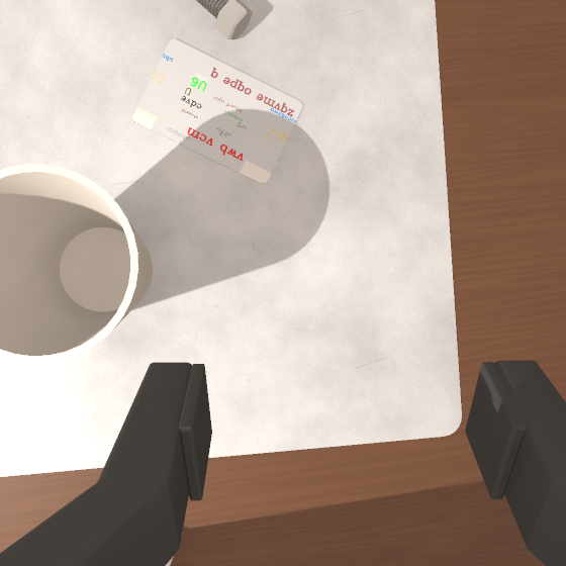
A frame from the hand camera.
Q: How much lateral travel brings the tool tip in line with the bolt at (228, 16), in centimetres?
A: For the bolt at (228, 16): 4.0 cm left.
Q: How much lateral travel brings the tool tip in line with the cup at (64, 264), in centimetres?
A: For the cup at (64, 264): 13.5 cm left.
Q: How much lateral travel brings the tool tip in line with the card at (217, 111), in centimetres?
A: For the card at (217, 111): 4.9 cm left.
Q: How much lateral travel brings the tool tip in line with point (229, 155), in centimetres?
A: For point (229, 155): 4.2 cm left.
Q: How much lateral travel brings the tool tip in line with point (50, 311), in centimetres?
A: For point (50, 311): 12.8 cm left.
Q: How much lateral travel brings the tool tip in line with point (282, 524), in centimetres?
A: For point (282, 524): 1.1 cm left.
